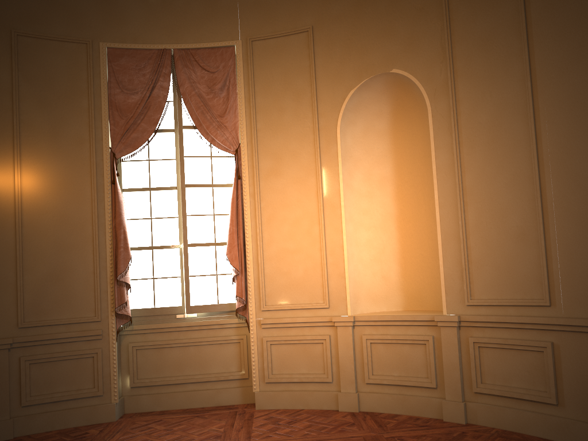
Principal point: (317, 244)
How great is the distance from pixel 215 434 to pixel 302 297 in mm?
1491

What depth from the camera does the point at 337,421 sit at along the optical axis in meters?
4.46

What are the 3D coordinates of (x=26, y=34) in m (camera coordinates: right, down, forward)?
(-2.79, -2.01, 4.88)

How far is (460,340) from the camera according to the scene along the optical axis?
4.28 meters

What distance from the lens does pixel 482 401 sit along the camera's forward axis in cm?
415

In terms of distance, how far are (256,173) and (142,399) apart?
8.47 ft

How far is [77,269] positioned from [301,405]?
2538 millimetres

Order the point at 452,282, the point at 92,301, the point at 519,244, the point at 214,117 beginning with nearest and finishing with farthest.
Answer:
the point at 519,244
the point at 452,282
the point at 92,301
the point at 214,117

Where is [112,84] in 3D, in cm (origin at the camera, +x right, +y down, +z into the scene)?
(-208, -162, 517)

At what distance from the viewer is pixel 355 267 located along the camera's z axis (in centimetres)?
499

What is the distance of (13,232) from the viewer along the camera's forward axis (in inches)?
185

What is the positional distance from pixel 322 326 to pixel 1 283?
2970mm

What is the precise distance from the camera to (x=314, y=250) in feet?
16.4

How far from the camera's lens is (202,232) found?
5.32m

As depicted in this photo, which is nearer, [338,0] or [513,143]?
[513,143]

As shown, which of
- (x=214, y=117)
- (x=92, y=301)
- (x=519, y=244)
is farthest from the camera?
(x=214, y=117)

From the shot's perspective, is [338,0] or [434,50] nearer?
[434,50]

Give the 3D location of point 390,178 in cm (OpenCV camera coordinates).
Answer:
(74, -66, 516)

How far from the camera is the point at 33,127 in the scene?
4.86 m

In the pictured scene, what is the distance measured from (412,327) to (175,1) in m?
4.10

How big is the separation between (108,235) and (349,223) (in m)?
2.39

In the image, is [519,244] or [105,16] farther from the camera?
[105,16]

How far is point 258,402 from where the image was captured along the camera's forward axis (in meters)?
5.03
